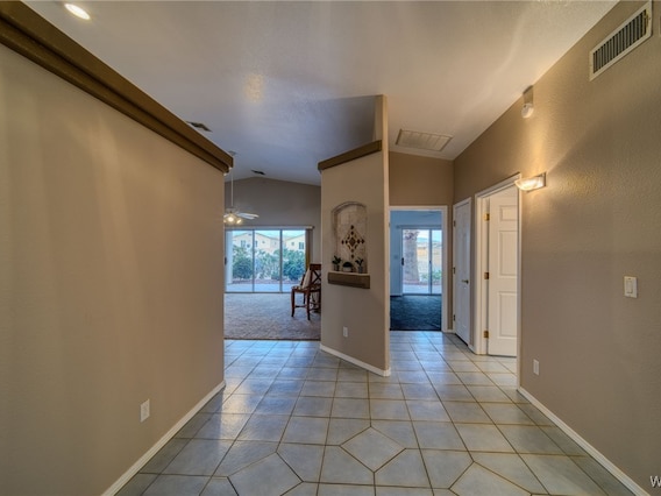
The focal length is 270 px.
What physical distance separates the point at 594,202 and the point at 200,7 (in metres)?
2.93

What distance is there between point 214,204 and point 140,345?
1.30 m

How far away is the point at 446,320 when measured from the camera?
4186 mm

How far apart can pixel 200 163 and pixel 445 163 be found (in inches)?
138

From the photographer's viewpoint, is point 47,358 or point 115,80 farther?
point 115,80

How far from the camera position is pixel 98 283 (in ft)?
4.71

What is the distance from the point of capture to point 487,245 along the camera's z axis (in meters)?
3.25

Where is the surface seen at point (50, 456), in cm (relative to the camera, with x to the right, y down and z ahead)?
(-121, 91, 122)

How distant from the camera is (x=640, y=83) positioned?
52.9 inches

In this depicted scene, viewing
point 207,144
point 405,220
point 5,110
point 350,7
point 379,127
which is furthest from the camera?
point 405,220

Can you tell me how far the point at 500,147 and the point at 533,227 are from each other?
104 cm

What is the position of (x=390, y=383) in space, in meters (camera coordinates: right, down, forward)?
(0.61, 1.36, 2.63)

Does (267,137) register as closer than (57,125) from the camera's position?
No

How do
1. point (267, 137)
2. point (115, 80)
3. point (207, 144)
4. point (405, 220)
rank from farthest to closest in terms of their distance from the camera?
point (405, 220) > point (267, 137) > point (207, 144) > point (115, 80)

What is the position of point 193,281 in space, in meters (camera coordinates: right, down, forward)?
(-1.10, 0.27, 2.22)

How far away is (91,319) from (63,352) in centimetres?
17

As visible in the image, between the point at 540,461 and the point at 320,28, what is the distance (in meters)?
3.25

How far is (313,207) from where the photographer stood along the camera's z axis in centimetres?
786

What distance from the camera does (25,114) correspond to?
44.7 inches

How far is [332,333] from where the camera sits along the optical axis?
11.3 ft

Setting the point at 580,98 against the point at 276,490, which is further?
the point at 580,98

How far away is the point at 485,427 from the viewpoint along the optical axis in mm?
1928

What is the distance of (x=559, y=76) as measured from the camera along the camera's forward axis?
1.94 meters
